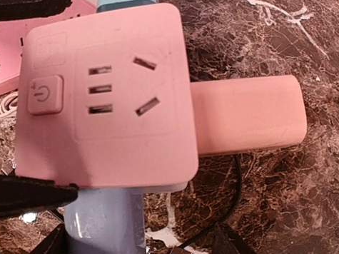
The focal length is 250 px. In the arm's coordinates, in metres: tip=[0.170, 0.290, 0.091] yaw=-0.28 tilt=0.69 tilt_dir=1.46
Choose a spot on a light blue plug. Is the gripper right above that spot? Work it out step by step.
Light blue plug: at (103, 237)
Going straight down, the gripper lands at: (144, 237)
Error right in the picture ≈ -0.011 m
Error up in the picture ≈ 0.005 m
Picture right, in the arm's axes = (cos(yaw), sin(yaw)) = (cos(-0.28), sin(-0.28)) = (0.961, -0.276)
Picture up, in the arm's axes = (-sin(yaw), cos(yaw)) = (0.276, 0.961)
Move = error right × picture right + error up × picture up = -0.011 × (0.961, -0.276) + 0.005 × (0.276, 0.961) = (-0.009, 0.008) m
Goal = tip + move = (0.170, 0.290) + (-0.009, 0.008) = (0.161, 0.298) m
Length of the move = √((-0.009)² + 0.008²) = 0.012 m
Lined up (within 0.02 m)? 0.012 < 0.02, so yes
